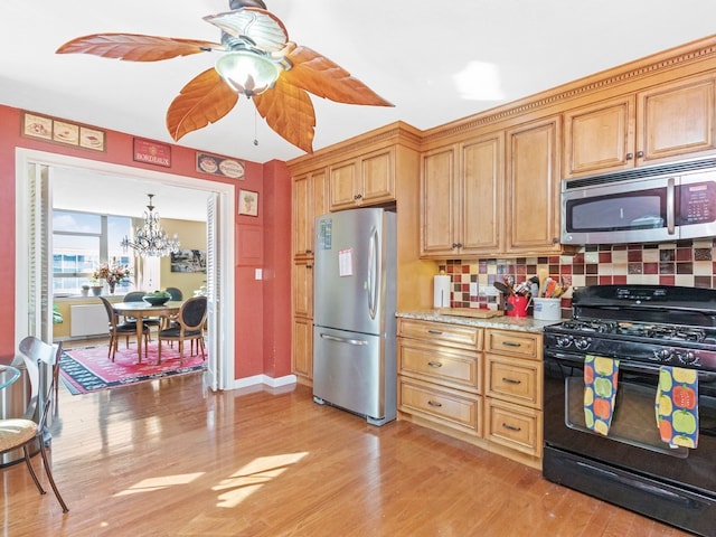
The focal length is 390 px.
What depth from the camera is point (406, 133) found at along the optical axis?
10.0ft

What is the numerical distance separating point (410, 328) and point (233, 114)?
203cm

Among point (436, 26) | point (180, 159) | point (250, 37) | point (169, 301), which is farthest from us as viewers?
point (169, 301)

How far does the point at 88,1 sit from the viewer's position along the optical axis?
5.34 feet

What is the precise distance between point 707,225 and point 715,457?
108 cm

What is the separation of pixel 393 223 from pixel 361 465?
1722 mm

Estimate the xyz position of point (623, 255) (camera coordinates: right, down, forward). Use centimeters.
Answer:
(169, -8, 246)

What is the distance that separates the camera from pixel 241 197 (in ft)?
13.0

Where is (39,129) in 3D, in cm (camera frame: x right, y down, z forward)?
(-230, -101, 279)

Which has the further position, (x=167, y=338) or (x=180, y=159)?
(x=167, y=338)

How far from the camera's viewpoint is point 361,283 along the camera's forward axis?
3.06 metres

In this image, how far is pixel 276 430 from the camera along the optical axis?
2869 millimetres

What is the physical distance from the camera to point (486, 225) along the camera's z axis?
281 centimetres

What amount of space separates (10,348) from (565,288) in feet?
12.6

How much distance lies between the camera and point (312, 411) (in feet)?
10.7

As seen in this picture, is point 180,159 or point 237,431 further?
point 180,159

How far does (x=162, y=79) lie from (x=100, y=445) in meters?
2.42

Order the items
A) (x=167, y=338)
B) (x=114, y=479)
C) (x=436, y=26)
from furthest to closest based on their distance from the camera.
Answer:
(x=167, y=338) > (x=114, y=479) > (x=436, y=26)

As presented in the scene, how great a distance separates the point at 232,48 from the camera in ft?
4.58

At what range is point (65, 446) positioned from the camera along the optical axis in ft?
8.51

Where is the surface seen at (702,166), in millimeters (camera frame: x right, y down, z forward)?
(1737, -517, 1952)

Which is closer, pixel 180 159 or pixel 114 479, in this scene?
pixel 114 479

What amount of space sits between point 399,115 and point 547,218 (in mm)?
1265
